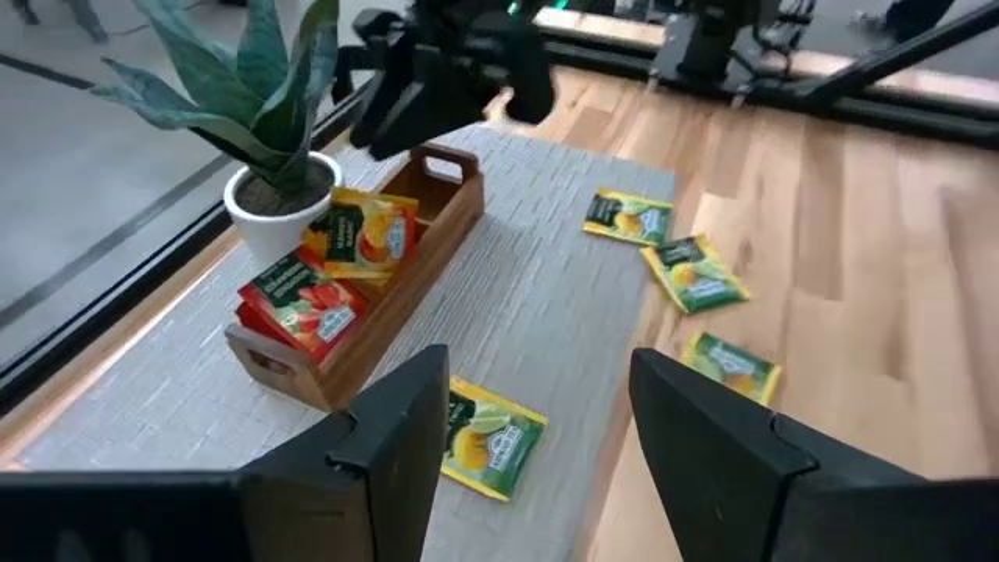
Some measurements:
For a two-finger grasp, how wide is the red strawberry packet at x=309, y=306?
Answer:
0.068 m
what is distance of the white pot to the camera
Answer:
0.390 m
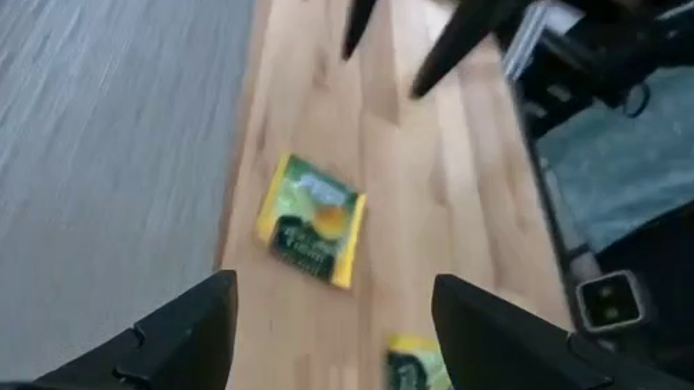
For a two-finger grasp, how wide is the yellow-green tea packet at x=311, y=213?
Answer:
0.065 m
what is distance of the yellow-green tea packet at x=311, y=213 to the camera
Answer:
0.288 m
